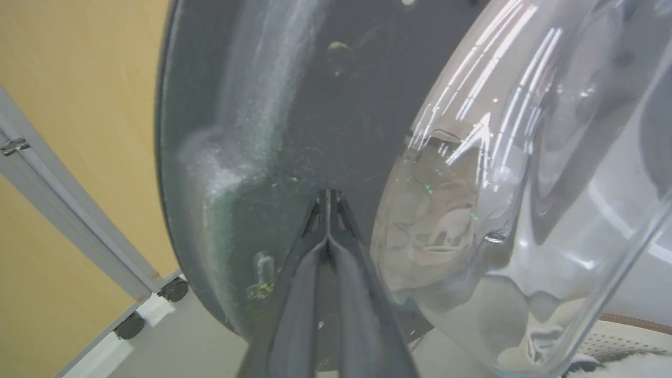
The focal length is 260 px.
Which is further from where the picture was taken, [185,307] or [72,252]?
[185,307]

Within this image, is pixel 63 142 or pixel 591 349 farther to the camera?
pixel 63 142

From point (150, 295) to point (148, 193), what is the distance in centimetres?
29.8

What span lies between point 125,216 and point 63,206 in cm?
11.6

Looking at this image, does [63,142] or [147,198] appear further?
[147,198]

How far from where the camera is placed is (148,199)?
2.026ft

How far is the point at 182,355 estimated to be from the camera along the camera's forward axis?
1.943 ft

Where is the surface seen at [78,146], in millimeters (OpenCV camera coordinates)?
(-501, -75, 482)

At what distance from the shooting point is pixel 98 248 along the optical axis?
1.848 ft

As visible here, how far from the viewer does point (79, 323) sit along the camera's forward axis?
22.42 inches

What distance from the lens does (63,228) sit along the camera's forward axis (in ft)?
1.646

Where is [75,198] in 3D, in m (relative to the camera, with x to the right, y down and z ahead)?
(-0.531, 0.030, 0.505)

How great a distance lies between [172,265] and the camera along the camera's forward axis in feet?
2.349

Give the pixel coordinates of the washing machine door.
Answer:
[315,105]

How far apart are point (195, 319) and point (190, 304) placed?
0.057 meters

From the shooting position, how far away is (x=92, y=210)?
535 mm

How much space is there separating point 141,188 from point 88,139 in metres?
0.152

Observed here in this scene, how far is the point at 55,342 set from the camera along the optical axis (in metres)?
0.539
